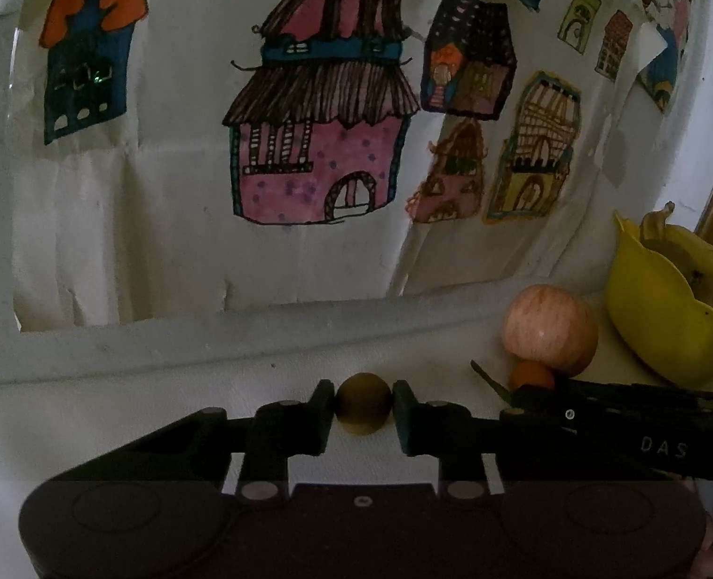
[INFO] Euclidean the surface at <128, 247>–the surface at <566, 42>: 25.6 cm
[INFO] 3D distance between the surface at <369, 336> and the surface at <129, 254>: 14.2 cm
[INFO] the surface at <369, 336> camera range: 21.2 cm
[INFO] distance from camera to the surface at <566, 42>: 14.4 cm
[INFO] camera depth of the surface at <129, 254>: 12.0 cm
